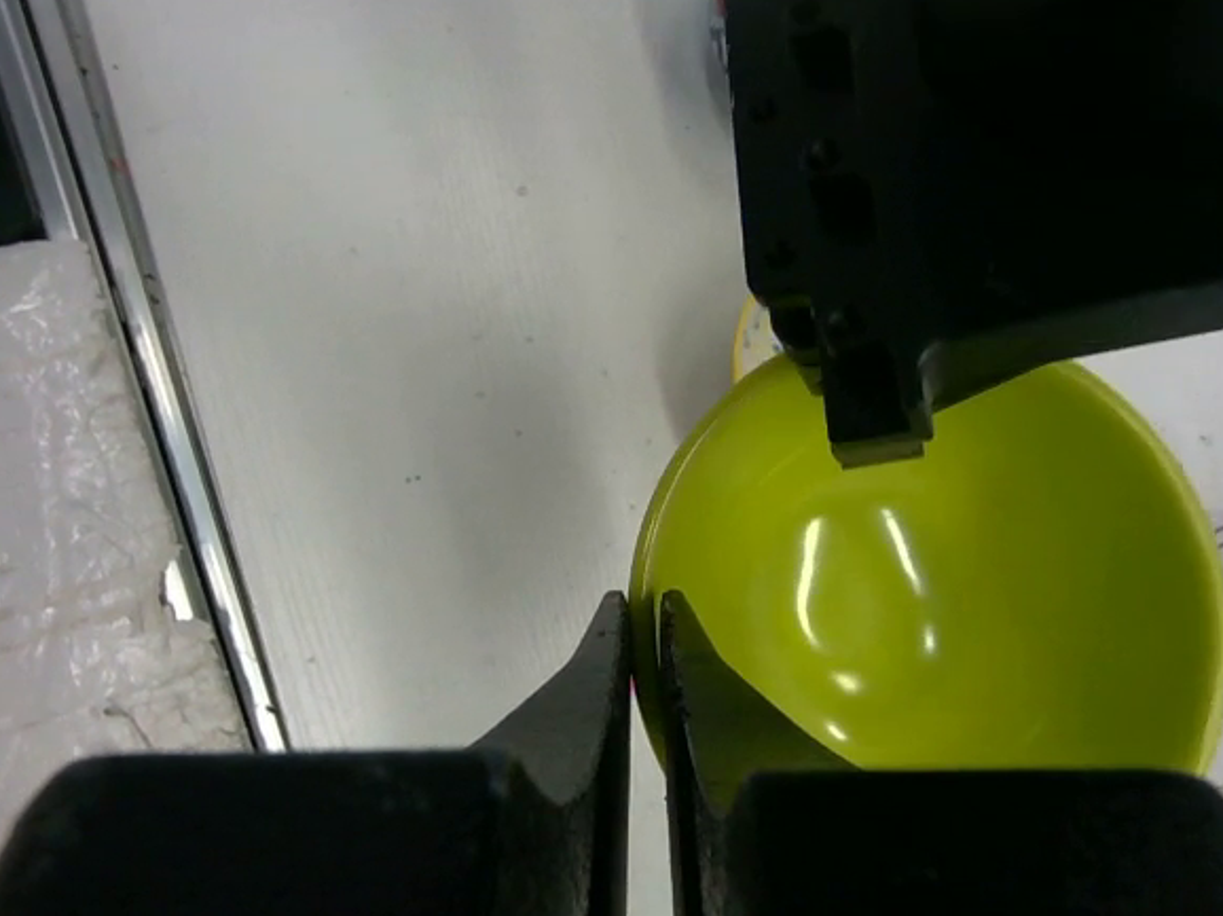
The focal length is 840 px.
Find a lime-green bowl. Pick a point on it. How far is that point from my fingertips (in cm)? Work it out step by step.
Where the fingertips would meet: pixel (650, 589), depth: about 14.9 cm
Lime-green bowl: pixel (1006, 601), depth: about 18.4 cm
Ahead = object depth - fingertip depth = 18.4 - 14.9 = 3.5 cm
Right of the fingertips: about 7.9 cm
Down from the fingertips: about 0.7 cm
Straight-line distance = sqrt(ahead^2 + right^2 + down^2) = sqrt(3.5^2 + 7.9^2 + 0.7^2) = 8.7 cm
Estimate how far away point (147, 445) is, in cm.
30.5
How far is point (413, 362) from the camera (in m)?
0.34
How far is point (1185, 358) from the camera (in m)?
0.48
